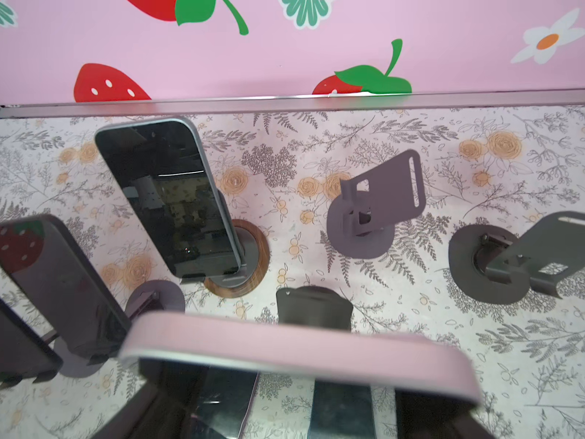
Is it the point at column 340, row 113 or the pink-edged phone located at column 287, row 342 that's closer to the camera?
The pink-edged phone located at column 287, row 342, I think.
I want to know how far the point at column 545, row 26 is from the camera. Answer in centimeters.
Roughly 27.3 centimeters from the viewpoint.
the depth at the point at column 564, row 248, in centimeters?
The camera is 19.2 centimeters from the point at column 564, row 248.
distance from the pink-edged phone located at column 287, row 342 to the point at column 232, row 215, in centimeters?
Looks like 30.3 centimeters.
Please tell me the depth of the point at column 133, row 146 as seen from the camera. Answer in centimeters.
About 17.0 centimeters.
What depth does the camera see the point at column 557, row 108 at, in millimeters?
It's about 318 millimeters away.
